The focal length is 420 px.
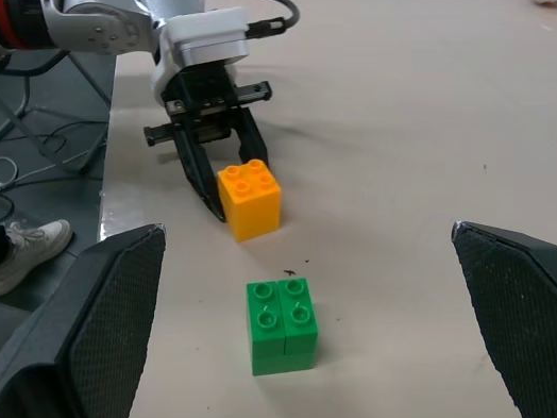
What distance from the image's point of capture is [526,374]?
0.076 meters

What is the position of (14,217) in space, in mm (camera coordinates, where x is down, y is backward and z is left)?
(23, -1114, 709)

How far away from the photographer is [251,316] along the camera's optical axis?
18.5 cm

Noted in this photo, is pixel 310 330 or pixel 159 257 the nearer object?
pixel 159 257

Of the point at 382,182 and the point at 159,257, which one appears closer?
the point at 159,257

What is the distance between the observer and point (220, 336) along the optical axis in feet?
0.712

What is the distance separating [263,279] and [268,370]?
0.054 m

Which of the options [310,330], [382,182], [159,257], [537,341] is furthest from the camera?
[382,182]

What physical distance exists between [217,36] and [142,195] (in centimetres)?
11.8

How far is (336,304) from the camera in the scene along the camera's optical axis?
231mm

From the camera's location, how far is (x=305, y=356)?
0.641 feet

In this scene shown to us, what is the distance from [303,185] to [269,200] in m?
0.057

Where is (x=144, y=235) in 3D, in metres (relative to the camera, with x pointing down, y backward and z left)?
(0.005, -0.086, 0.028)

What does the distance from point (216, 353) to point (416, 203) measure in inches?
6.45

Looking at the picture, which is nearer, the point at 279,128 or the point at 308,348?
the point at 308,348

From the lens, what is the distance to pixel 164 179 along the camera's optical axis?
299 millimetres

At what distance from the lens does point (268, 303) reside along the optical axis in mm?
189

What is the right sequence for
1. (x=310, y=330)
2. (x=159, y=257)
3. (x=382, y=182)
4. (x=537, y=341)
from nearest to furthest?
(x=537, y=341) → (x=159, y=257) → (x=310, y=330) → (x=382, y=182)

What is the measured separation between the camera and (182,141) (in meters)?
0.278

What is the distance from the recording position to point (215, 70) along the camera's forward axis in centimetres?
28.1

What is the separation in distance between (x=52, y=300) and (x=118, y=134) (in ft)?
0.968

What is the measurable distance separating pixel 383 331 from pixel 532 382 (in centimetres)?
15.0

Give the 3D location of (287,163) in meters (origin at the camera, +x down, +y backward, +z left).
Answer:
(-0.034, -0.314, -0.007)
